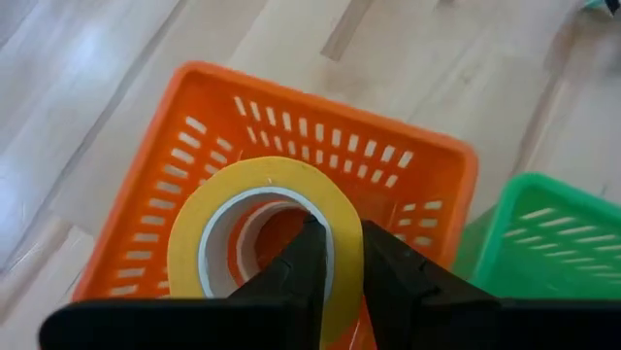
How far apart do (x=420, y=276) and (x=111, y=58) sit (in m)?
0.245

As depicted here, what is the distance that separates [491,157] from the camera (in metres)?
0.186

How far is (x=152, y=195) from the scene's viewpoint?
0.137 m

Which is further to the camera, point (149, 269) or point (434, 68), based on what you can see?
point (434, 68)

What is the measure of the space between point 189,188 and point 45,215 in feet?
0.396

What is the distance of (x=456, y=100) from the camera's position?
0.193 m

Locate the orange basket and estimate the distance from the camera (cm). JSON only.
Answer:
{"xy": [428, 169], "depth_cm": 13.6}

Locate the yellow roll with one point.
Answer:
(264, 233)

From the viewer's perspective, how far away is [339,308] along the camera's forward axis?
0.091 m

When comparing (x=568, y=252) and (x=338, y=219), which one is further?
(x=568, y=252)

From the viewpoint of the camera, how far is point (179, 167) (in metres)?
0.145

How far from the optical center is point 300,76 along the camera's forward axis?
20.3cm

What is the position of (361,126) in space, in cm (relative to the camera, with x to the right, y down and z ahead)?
(2.0, -2.1, 12.8)

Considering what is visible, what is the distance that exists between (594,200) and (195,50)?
0.752 ft

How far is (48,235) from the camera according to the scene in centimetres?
19.7

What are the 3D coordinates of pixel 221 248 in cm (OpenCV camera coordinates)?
(-3.3, 2.4, 11.1)

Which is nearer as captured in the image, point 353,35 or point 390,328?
point 390,328

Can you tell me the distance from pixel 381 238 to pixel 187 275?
0.201ft

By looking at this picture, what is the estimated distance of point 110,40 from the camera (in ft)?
0.718
